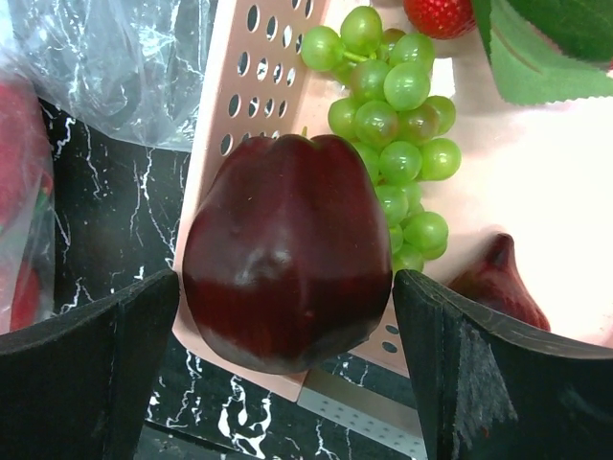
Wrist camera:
Operator: distance camera the point at column 498, row 306
Answer in a sentence.
Robot: The depth is 0.159 meters.
Operator: how about the point at column 231, row 322, is it farther than 0.2 meters from the camera
Return a boolean.
Robot: false
Operator: Give the 3D distance separating the point at column 498, row 306 and the point at column 295, row 167. Tell me briefly.
Robot: roughly 0.107 meters
Operator: Can you tell how much farther the camera is from the point at column 462, row 122 than from the point at column 295, row 167? Tell me briefly.
Robot: Something like 0.060 meters.
Operator: Next, the distance between the point at column 231, row 322 and the point at column 31, row 232. Tell me briefly.
Robot: Around 0.178 meters.
Operator: Range to the point at column 410, row 56? Answer in a sentence.
Robot: I'd say 0.149 meters.
Operator: How far is the point at column 31, row 232 from where the picture was taken? Tell me briefly.
Robot: Depth: 0.222 meters.
